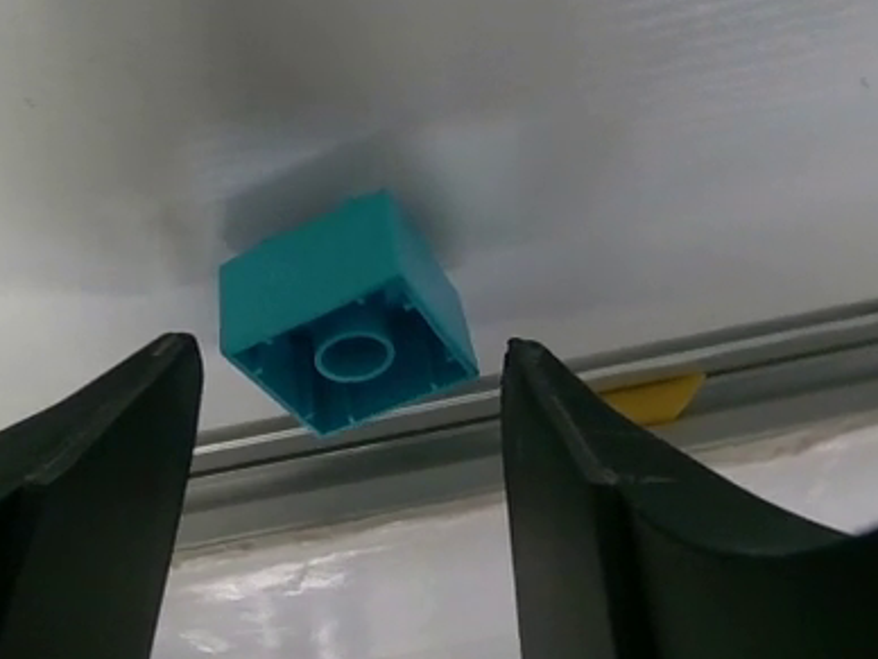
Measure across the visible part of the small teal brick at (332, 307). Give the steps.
Actual size ≈ 3.6 cm
Edges: (294, 229), (383, 413)
Size in pixels = √((383 − 294)² + (413 − 229)²) = 204 px
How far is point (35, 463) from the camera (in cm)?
9.1
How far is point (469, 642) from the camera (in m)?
0.294
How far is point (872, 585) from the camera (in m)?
0.038
